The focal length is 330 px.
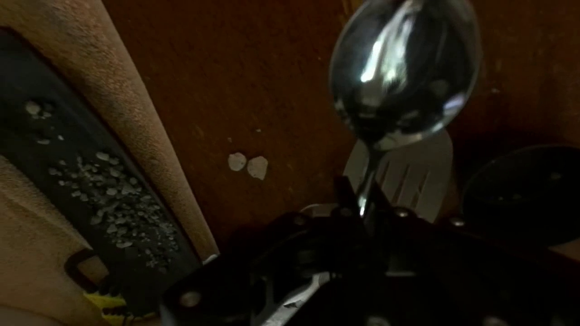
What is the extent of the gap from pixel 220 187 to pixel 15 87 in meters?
0.16

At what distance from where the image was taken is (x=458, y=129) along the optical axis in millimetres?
234

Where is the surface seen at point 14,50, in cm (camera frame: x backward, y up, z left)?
(-20.5, 7.0, 17.1)

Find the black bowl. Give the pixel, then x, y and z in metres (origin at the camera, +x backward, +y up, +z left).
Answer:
[526,199], at (-0.244, -0.026, -0.171)

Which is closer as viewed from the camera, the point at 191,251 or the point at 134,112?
the point at 134,112

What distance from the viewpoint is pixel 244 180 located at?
283mm

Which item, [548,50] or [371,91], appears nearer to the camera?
[371,91]

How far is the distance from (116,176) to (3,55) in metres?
0.11

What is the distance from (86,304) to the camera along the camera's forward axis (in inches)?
15.13

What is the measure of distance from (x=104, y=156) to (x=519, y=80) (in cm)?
30.3

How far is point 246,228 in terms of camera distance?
0.31m

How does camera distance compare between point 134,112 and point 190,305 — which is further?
point 134,112

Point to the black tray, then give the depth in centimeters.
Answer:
(27, 77), 22.7 centimeters

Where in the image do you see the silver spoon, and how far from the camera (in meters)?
(403,68), 0.126 meters

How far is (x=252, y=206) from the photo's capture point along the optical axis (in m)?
0.30

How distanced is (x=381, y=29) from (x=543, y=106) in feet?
0.54

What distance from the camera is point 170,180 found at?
0.939 feet

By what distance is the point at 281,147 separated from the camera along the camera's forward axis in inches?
10.32

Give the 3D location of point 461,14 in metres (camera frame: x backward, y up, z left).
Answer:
(-0.118, 0.053, -0.060)

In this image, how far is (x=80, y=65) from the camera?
0.23 meters
